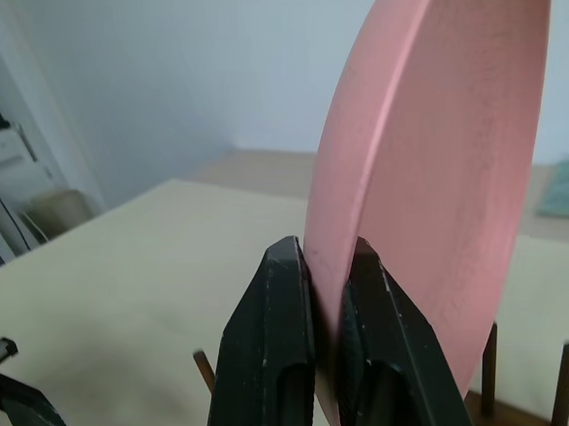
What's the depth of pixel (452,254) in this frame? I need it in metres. 0.184 metres
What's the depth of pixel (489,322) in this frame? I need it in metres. 0.190 metres
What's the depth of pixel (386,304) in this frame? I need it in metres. 0.065 metres
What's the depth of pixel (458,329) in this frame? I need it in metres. 0.182 metres
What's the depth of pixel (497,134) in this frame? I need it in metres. 0.177 metres
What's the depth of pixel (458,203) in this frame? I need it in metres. 0.178 metres
